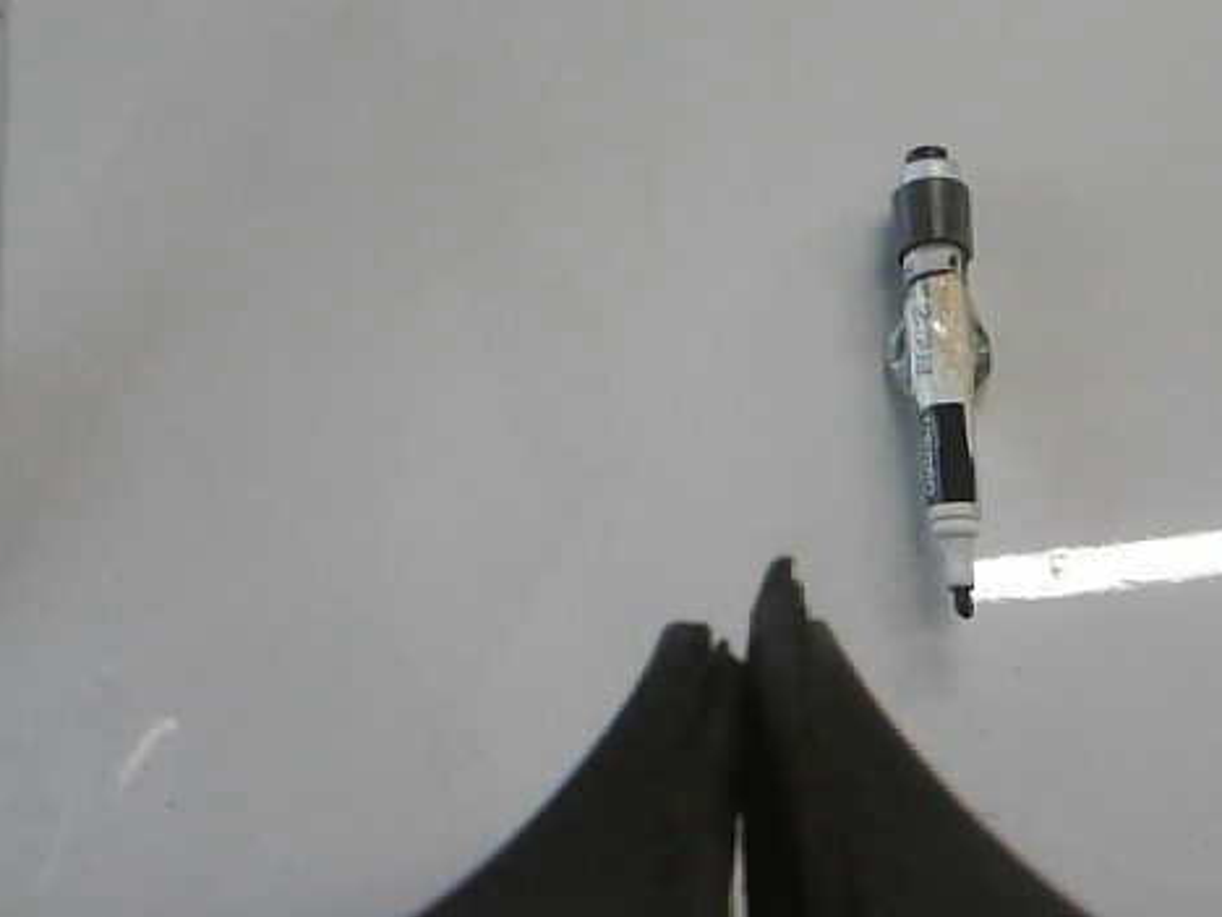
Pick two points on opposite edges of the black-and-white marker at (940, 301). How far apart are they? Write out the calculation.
Actual size ~ 11.6 cm
Endpoints: (940, 147), (940, 549)
Apparent size = 549 - 147 = 402 px
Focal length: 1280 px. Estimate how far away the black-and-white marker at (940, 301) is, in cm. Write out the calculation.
Distance = focal length * actual size / apparent size = 1280 * 11.6 / 402 = 36.9 cm
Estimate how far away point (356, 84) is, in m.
0.42
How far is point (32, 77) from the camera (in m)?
0.43
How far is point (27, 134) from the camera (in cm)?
43.0
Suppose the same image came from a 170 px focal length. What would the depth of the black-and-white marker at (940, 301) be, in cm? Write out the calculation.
Distance = focal length * actual size / apparent size = 170 * 11.6 / 402 = 4.9 cm
